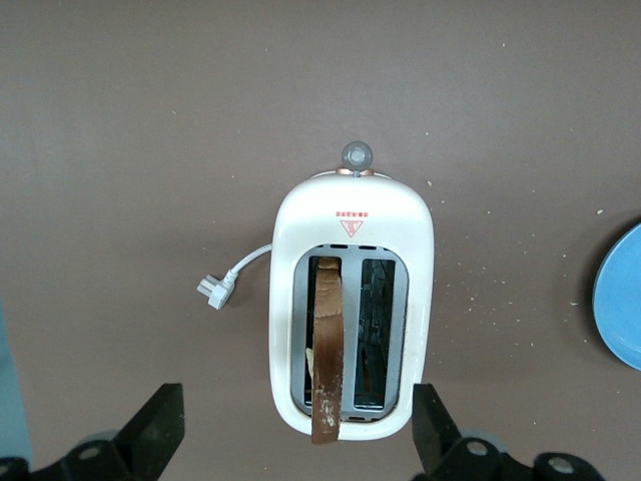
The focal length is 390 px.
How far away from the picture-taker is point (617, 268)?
438 millimetres

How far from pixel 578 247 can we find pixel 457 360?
7.61 inches

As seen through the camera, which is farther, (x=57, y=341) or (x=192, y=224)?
(x=57, y=341)

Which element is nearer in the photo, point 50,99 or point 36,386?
point 50,99

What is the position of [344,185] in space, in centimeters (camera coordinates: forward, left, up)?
(29.1, -1.5, 4.4)

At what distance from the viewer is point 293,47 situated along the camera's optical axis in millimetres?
419

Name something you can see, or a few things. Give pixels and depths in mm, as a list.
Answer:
- cream toaster [350,301]: 305 mm

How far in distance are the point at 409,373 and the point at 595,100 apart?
357mm

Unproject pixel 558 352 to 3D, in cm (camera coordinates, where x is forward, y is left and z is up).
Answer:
(46.9, -28.6, -13.1)

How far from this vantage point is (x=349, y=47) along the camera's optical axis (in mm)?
417

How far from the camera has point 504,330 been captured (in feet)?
1.534

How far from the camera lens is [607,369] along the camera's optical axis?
18.48 inches

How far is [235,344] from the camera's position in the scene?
0.488 metres

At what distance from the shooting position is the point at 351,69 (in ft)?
1.381

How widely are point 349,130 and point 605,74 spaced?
277 millimetres

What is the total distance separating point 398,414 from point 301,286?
133 millimetres

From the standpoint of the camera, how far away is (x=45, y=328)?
498 mm

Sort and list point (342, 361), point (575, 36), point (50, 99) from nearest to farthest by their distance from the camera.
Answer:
1. point (342, 361)
2. point (575, 36)
3. point (50, 99)
